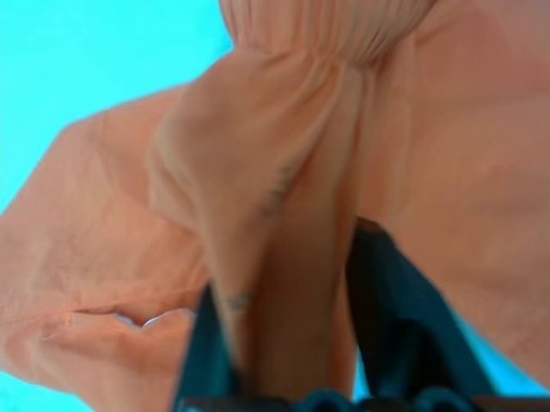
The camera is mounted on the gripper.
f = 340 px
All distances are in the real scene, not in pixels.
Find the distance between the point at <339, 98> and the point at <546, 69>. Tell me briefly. About 10.6 cm.
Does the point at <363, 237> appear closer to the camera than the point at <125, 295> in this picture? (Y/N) Y
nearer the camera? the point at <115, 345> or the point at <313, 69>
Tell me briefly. Going with the point at <313, 69>.
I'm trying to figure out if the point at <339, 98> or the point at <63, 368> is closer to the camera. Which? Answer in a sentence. The point at <339, 98> is the nearer one.
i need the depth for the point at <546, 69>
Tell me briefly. Roughly 12.8 cm from the viewpoint.
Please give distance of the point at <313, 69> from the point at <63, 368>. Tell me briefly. Around 15.2 cm.
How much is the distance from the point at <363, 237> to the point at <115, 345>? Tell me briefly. Around 11.8 cm.
